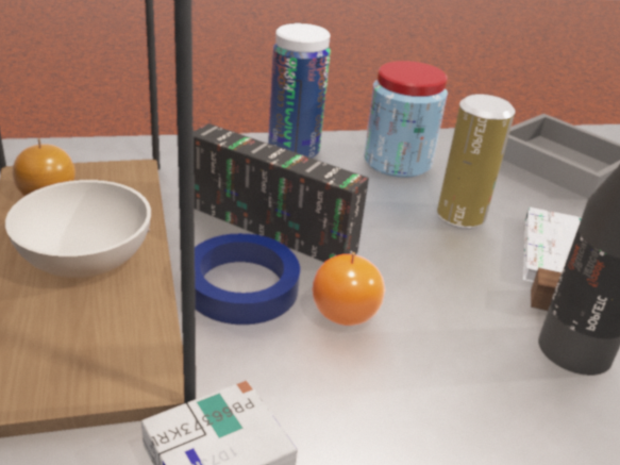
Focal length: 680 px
Distance of the spot at pixel x=325, y=80 from the lens, in inches? Number only.
31.2
Distance of the bottle at x=619, y=241 from the lens, in inches? Number only.
19.6
Distance of the tray at x=566, y=147 from the lens, in inches? Number only.
36.4
